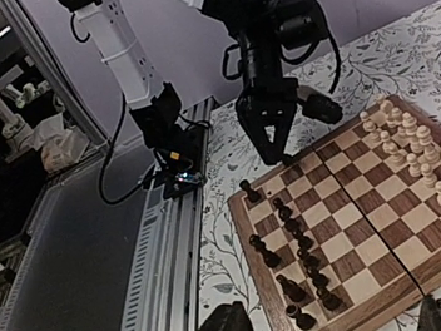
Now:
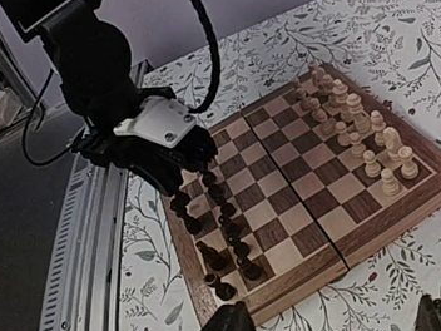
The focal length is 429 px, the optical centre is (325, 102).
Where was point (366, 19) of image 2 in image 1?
[427, 47]
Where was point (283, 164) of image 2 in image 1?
[357, 197]
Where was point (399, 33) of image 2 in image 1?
out of view
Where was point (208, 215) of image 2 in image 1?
[285, 248]
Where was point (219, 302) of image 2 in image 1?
out of view
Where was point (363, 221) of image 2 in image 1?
[438, 249]
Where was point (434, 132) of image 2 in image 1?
out of view
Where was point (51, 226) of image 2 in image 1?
[126, 260]
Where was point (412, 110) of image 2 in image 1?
out of view
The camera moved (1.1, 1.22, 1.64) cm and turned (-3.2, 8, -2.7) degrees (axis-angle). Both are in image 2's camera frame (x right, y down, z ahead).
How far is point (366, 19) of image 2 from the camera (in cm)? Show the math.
Match in image 1: (427, 47)
Lens distortion: small
Without the rotation = (427, 47) rotated by (3.2, -8, 2.7) degrees = (369, 27)
Disparity in y = 27 − 19 = 8 px, too small to triangulate
Depth ≈ 73.4 cm
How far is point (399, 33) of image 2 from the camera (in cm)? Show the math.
Match in image 1: out of view, so can't triangulate
Depth ≈ 66.5 cm
